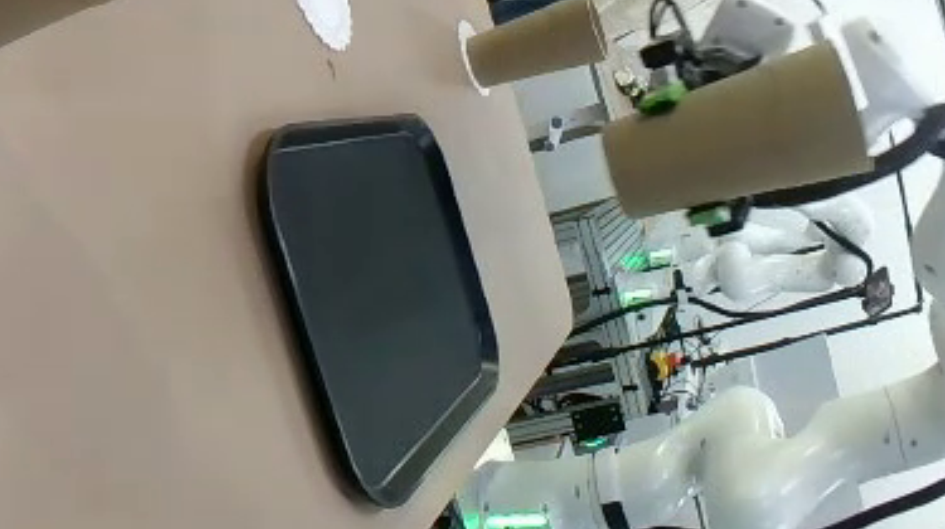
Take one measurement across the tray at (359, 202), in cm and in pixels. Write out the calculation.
Actual size ~ 27.4 cm
Edges: (333, 121), (433, 460)
Size in pixels = sqrt((433 - 333)**2 + (460 - 121)**2) = 353 px
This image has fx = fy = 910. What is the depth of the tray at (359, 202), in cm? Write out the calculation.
Depth = focal length * actual size / size in pixels = 910 * 27.4 / 353 = 70.6 cm
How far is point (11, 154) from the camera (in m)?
0.341
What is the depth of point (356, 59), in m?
0.780
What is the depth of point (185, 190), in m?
0.470
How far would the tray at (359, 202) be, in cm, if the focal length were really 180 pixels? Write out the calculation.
Depth = focal length * actual size / size in pixels = 180 * 27.4 / 353 = 14.0 cm
